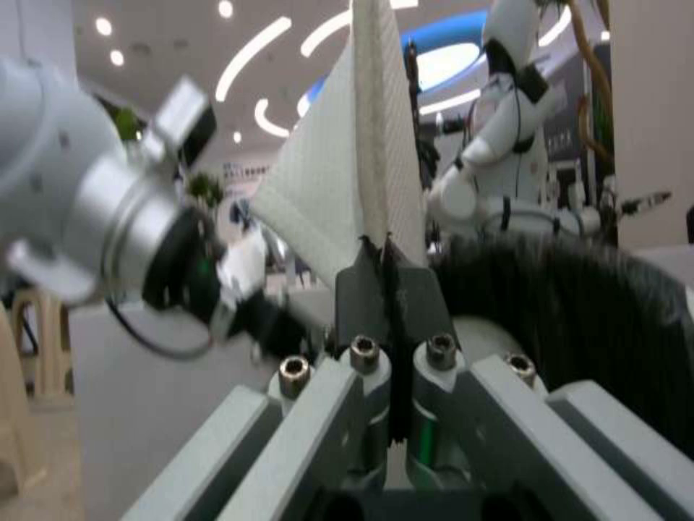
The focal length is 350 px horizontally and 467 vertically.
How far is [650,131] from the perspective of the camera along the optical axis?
58.55 inches

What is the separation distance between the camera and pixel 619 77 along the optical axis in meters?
1.629

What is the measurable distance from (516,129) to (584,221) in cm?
27.4

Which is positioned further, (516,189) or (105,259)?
(516,189)

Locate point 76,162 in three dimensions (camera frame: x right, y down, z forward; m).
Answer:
(-0.187, -0.051, 0.240)

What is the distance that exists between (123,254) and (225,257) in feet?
0.224

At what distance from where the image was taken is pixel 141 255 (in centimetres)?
23.9

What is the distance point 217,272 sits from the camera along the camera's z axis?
251mm

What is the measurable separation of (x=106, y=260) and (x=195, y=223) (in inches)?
2.45

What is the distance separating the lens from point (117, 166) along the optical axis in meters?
0.250

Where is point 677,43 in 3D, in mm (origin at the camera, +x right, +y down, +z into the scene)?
(1262, -626, 1351)

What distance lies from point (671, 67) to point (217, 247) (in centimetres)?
184.9

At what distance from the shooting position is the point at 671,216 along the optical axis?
1415 millimetres

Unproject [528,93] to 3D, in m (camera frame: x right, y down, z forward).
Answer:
(0.526, -0.366, 1.023)

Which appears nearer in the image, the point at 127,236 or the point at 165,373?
the point at 127,236

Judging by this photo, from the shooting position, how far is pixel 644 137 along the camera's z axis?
1.521 metres

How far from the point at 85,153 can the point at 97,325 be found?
0.445m

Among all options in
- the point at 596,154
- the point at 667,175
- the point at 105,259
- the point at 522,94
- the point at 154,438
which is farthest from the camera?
the point at 596,154

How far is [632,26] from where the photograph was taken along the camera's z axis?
60.74 inches

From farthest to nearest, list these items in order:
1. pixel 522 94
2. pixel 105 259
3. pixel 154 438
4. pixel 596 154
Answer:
pixel 596 154
pixel 522 94
pixel 154 438
pixel 105 259

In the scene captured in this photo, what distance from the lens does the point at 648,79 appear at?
1.481 meters

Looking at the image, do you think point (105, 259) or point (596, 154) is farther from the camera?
point (596, 154)

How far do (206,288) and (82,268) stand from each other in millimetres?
83
